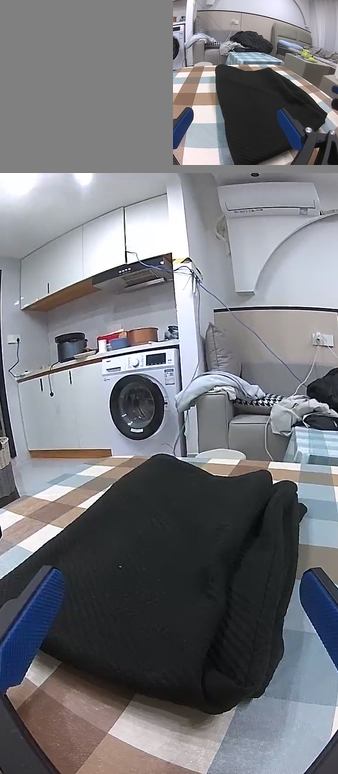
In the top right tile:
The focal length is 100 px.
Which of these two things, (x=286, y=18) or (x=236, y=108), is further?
(x=286, y=18)

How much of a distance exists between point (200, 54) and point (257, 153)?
5.712 feet

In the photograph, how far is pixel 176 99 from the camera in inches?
8.99

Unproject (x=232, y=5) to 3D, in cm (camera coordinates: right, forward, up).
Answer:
(-48.1, 198.6, 197.2)

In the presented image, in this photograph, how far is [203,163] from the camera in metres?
0.107

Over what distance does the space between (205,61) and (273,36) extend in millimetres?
2043

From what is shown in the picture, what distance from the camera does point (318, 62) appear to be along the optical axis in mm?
942

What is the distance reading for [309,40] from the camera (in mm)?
3167

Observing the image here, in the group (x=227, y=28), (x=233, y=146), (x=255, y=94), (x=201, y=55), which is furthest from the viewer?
(x=227, y=28)

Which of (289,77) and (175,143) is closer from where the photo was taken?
(175,143)

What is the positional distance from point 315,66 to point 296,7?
3.319m

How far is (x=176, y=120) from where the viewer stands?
6.8 cm

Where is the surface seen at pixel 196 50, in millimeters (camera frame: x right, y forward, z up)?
(-976, 1428, 560)

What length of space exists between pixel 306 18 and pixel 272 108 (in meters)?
4.337

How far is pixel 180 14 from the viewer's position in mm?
1517

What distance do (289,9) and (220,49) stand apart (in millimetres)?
2873

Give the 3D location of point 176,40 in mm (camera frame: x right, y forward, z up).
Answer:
(-1422, 1327, 806)

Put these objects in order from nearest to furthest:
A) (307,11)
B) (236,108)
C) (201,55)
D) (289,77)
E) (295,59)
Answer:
(236,108) < (289,77) < (295,59) < (201,55) < (307,11)

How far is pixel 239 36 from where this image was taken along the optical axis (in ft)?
5.899

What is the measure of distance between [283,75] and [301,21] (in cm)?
367.9

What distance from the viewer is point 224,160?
12.5 centimetres

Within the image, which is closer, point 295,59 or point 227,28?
point 295,59

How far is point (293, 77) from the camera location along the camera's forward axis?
0.494 m
